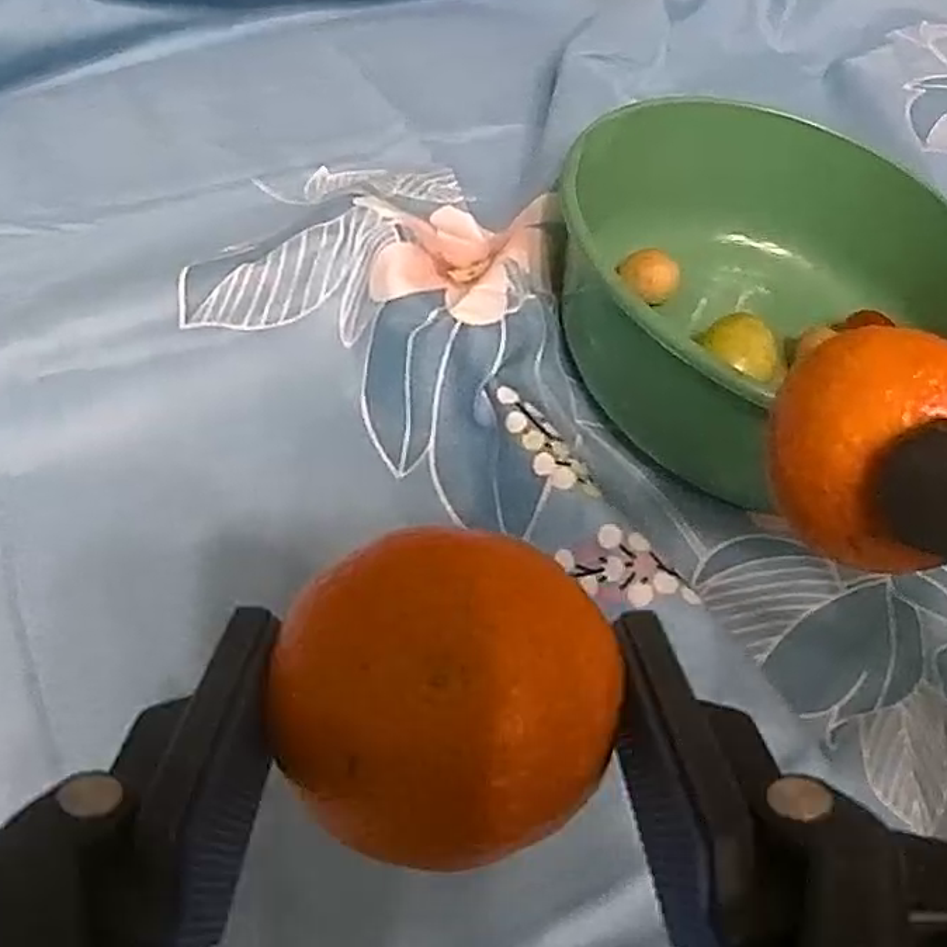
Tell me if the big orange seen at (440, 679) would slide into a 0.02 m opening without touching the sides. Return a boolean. false
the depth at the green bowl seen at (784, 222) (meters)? roughly 0.403 m
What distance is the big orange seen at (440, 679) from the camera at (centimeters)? roughly 9.1 cm
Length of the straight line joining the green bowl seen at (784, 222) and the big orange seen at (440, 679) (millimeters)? roughly 376 mm
